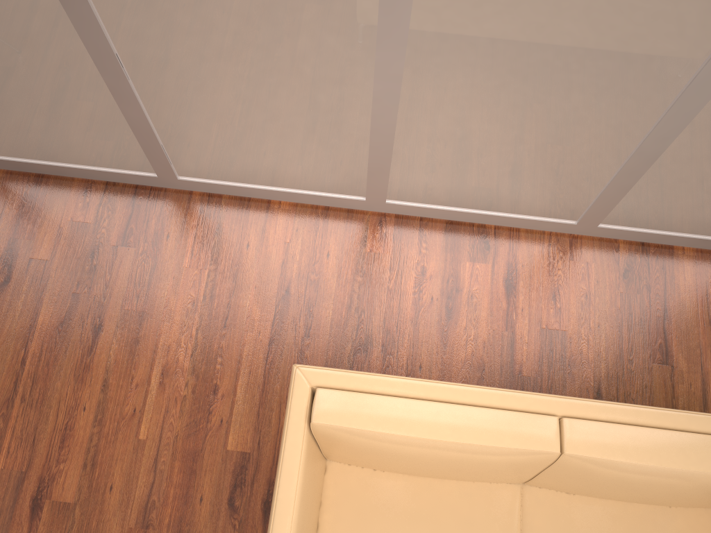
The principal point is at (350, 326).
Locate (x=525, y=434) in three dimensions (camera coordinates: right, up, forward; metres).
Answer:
(0.55, -0.35, 1.94)

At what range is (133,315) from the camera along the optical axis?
2914mm

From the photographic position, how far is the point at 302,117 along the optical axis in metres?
2.40

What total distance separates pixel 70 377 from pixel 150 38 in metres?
1.55

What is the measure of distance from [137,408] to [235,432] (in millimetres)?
463

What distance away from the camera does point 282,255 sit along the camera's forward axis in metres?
3.01

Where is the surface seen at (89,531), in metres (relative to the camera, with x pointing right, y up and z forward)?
(-1.12, -0.88, 2.63)

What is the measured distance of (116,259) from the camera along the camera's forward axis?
9.83 feet

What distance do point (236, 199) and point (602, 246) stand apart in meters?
1.84

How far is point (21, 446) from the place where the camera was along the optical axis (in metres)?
2.73

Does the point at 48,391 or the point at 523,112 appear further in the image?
the point at 48,391

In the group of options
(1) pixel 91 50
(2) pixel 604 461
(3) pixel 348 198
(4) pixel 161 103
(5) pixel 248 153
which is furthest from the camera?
(3) pixel 348 198

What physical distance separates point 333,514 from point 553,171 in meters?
1.64

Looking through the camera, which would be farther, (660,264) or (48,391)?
(660,264)

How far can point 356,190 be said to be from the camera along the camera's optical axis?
2895 mm

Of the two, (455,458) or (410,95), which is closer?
(455,458)

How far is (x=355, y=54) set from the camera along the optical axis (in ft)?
6.69

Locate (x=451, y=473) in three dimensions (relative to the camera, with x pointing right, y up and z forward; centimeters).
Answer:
(35, -52, 215)

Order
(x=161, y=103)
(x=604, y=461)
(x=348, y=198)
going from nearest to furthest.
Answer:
(x=604, y=461) < (x=161, y=103) < (x=348, y=198)

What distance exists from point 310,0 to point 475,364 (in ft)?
5.57

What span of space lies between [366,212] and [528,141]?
0.94 m

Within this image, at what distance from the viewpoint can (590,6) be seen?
68.5 inches

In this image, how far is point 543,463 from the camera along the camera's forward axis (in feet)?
6.59
